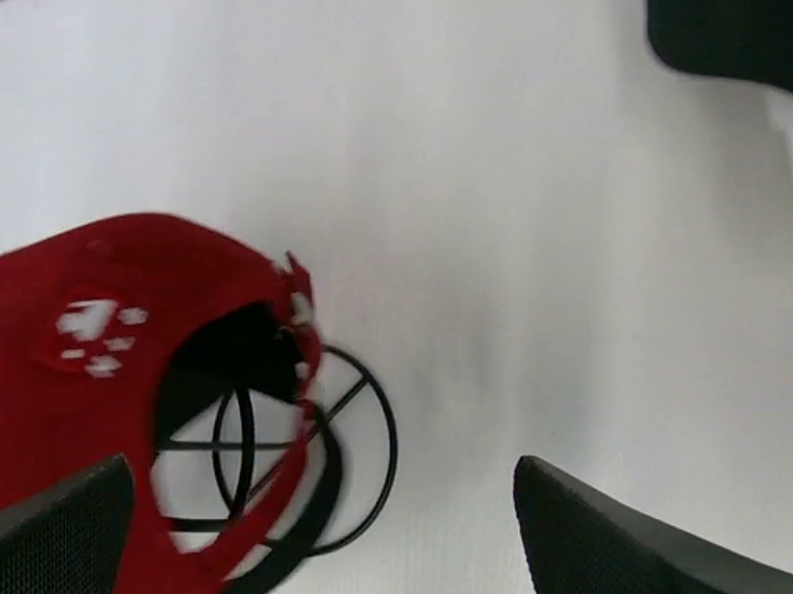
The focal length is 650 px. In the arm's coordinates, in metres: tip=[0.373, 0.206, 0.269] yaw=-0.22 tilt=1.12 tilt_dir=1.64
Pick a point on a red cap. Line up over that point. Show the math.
Red cap: pixel (40, 386)
Spot straight below the gripper: (546, 472)
Error right in the picture ~ -0.107 m
Error up in the picture ~ 0.025 m
Picture right, in the arm's axes = (cos(yaw), sin(yaw)) = (cos(-0.22), sin(-0.22)) = (0.976, -0.218)
Picture up, in the arm's axes = (-sin(yaw), cos(yaw)) = (0.218, 0.976)
Move = error right * picture right + error up * picture up = -0.107 * (0.976, -0.218) + 0.025 * (0.218, 0.976) = (-0.099, 0.048) m
Goal = tip + move = (0.373, 0.206) + (-0.099, 0.048) = (0.274, 0.254) m
Length of the move = sqrt((-0.099)**2 + 0.048**2) = 0.110 m
Lined up to begin with (within 0.02 m)? 0.110 >= 0.02, so no
